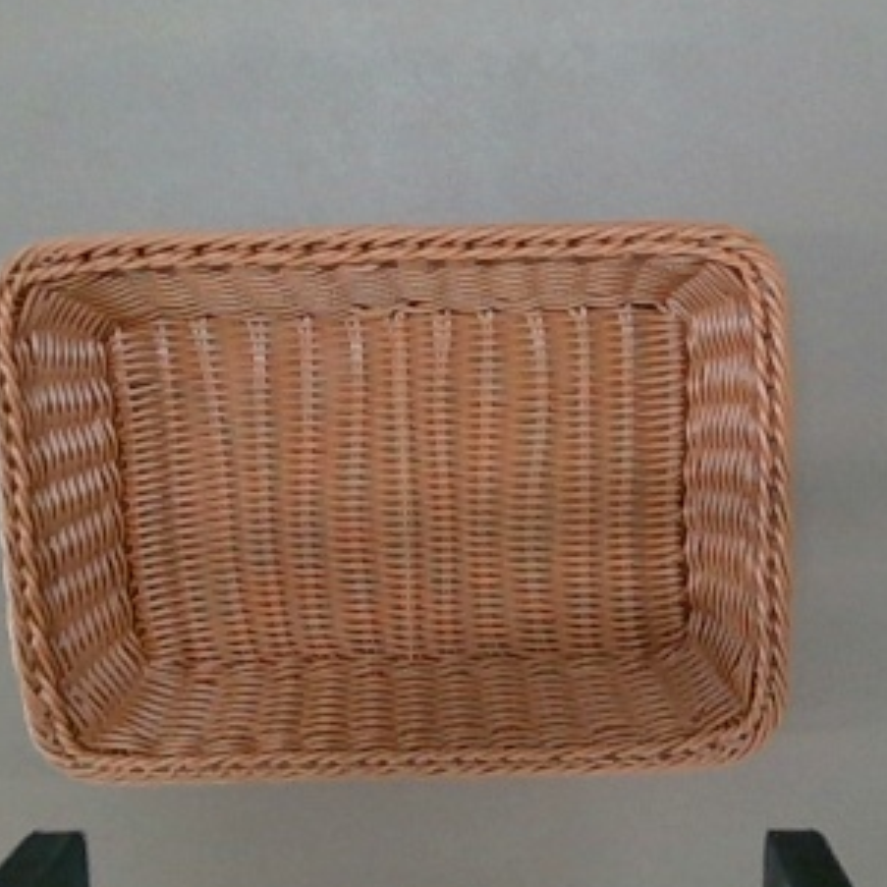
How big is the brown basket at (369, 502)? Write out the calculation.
Real span ≈ 33.7 cm
Edges: (1, 510), (785, 494)
Span in the image = √((785 - 1)² + (510 - 494)²) = 784 px
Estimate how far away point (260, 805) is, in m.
0.57
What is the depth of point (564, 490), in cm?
55.0
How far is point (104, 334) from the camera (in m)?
0.53
